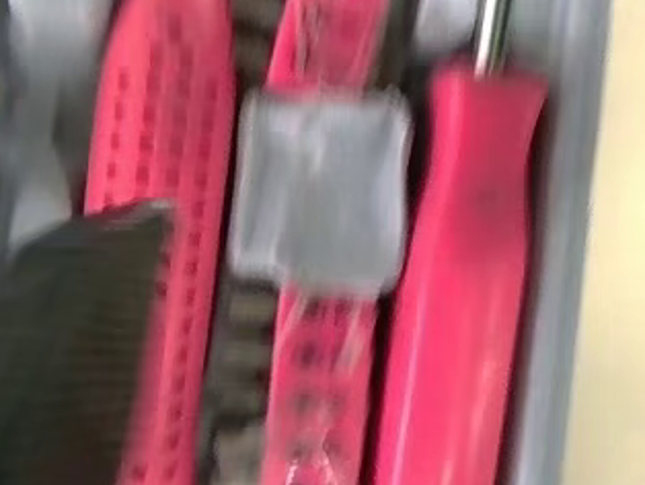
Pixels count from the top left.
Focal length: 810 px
<question>I want to know how far the spot at <508, 397> is from the camera.</question>
<answer>140 mm</answer>
<question>What is the distance between the camera and the spot at <196, 165>?</question>
<answer>127 mm</answer>
<question>Checking: how far is the spot at <196, 165> from the spot at <134, 364>?</question>
<answer>45 mm</answer>
<question>Work out how far the spot at <508, 397> is from the spot at <31, 393>.</question>
<answer>95 mm</answer>
<question>Compared with the spot at <31, 393>, is the spot at <337, 136> farther from the camera?</question>
<answer>yes</answer>
